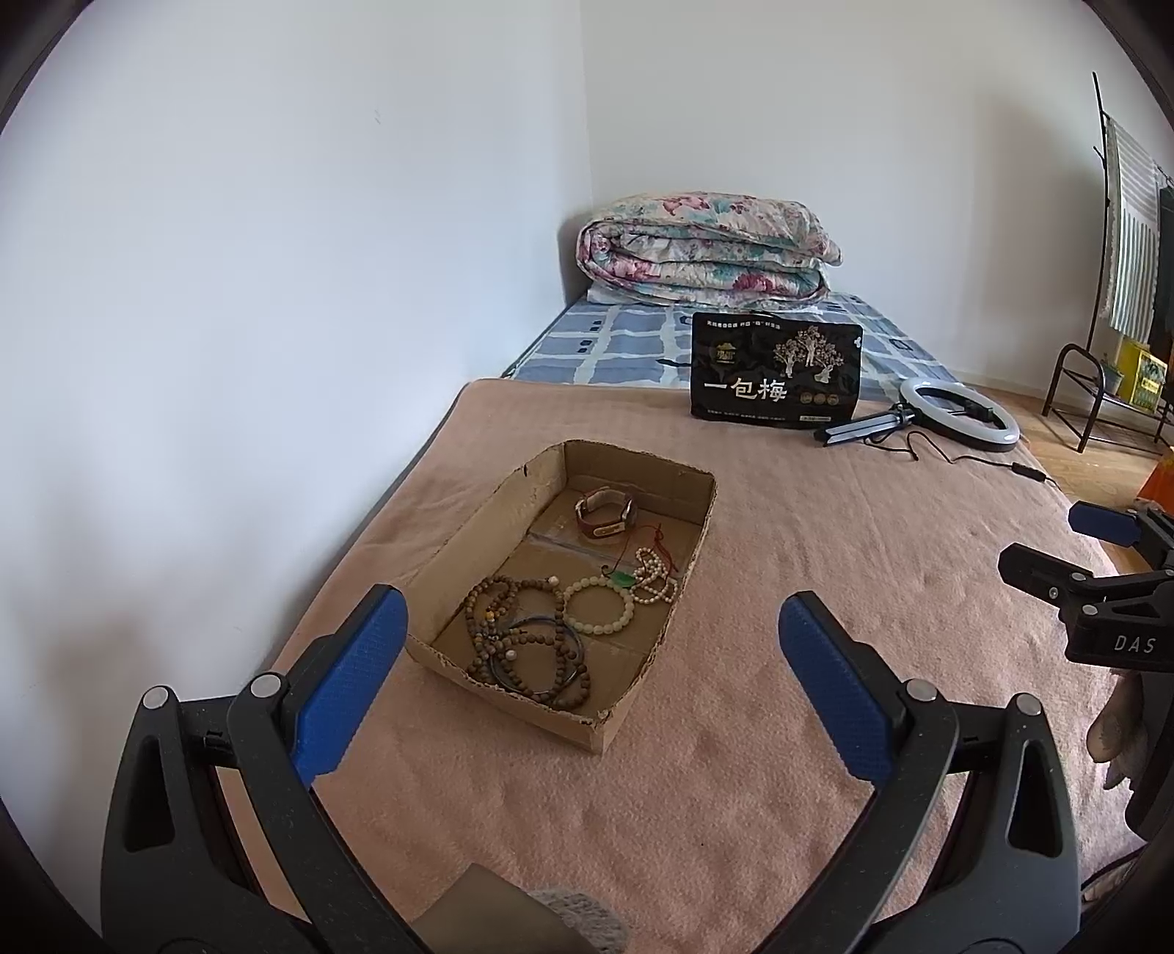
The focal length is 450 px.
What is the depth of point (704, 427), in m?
0.598
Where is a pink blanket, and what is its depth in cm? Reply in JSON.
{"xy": [719, 800], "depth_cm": 21.8}
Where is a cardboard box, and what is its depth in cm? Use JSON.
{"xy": [523, 531], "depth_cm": 42.6}
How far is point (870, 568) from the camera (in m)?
0.365
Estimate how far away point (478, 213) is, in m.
0.673
